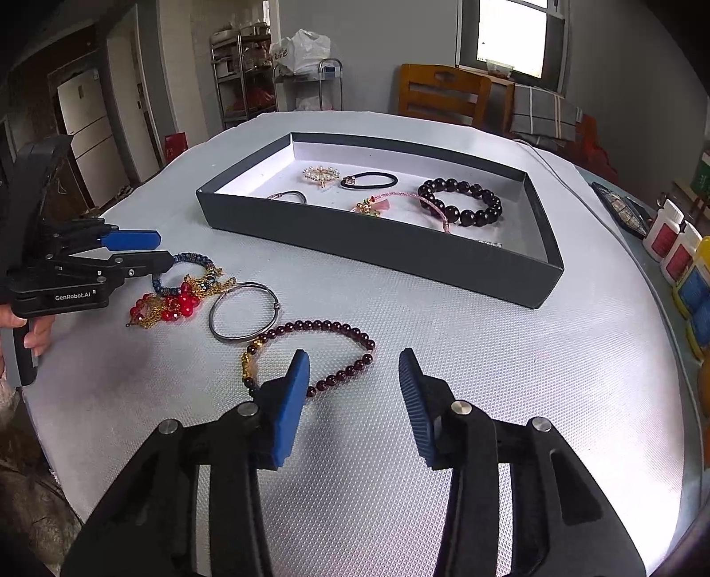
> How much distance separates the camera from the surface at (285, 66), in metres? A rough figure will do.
0.89 m
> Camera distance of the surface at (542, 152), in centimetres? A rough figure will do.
43 cm
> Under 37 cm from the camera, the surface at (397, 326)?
yes
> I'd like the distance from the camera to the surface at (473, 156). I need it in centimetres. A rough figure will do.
25 cm
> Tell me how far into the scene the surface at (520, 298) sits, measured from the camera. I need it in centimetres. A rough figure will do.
16 cm
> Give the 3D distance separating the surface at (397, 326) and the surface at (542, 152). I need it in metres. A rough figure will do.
0.57 m
